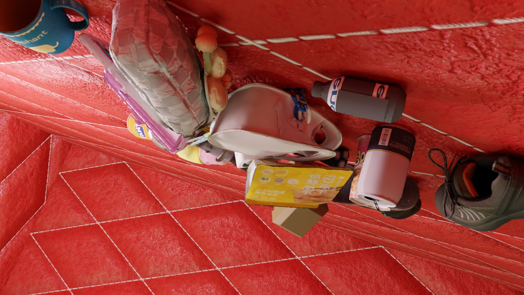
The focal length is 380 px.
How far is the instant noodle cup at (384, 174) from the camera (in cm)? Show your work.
Edge pixels: (383, 125), (383, 212)
Real span parallel to the image plane ≈ 14.8 cm
Span in pixels = 212 - 125 = 87 px
Depth = focal length · real span / span in pixels = 380 · 14.8 / 87 = 64.6 cm
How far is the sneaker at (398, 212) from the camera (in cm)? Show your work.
Edge pixels: (333, 199), (421, 204)
Real span parallel to the image plane ≈ 20.3 cm
Span in pixels = √((421 - 333)² + (204 - 199)²) = 88 px
Depth = focal length · real span / span in pixels = 380 · 20.3 / 88 = 87.7 cm
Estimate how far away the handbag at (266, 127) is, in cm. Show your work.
Edge pixels: (218, 113), (340, 144)
Real span parallel to the image plane ≈ 20.6 cm
Span in pixels = √((340 - 218)² + (144 - 113)²) = 126 px
Depth = focal length · real span / span in pixels = 380 · 20.6 / 126 = 62.1 cm
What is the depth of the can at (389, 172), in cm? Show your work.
Edge pixels: (404, 128), (380, 210)
Real span parallel to the image plane ≈ 12.8 cm
Span in pixels = √((404 - 380)² + (210 - 128)²) = 85 px
Depth = focal length · real span / span in pixels = 380 · 12.8 / 85 = 57.2 cm
